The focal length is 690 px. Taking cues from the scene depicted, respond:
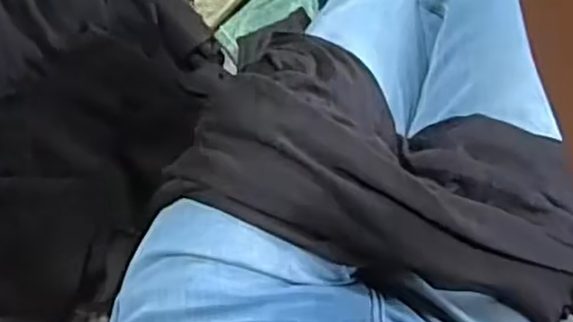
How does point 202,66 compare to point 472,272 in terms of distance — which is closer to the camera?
point 472,272

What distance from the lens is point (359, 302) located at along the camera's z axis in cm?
48.1

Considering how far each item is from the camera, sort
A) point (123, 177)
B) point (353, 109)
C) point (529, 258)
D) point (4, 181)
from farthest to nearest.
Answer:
point (123, 177) > point (4, 181) > point (353, 109) > point (529, 258)

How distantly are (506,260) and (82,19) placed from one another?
45.8 centimetres

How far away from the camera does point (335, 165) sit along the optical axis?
49.8cm

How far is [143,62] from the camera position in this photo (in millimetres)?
703

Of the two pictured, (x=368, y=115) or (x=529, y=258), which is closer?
(x=529, y=258)

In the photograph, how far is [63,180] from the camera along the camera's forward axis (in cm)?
68.8

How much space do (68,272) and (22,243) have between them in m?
0.060

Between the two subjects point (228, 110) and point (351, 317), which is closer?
point (351, 317)

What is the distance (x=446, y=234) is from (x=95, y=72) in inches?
15.02

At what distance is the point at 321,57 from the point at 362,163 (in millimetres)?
116

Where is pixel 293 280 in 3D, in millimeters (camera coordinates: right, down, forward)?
(5, 83, 482)

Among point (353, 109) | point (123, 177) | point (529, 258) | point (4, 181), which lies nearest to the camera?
point (529, 258)

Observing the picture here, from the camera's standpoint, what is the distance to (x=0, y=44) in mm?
657

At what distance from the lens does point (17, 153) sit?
660 millimetres

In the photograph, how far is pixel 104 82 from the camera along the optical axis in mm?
691

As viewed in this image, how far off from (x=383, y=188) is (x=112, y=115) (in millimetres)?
327

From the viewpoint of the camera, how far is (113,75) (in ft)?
2.272

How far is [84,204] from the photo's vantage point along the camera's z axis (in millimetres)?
714

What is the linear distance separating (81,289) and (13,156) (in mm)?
173

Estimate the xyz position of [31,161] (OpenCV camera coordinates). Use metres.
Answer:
(-0.233, 0.000, 0.665)

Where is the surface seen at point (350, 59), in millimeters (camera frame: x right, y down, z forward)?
(53, -83, 572)
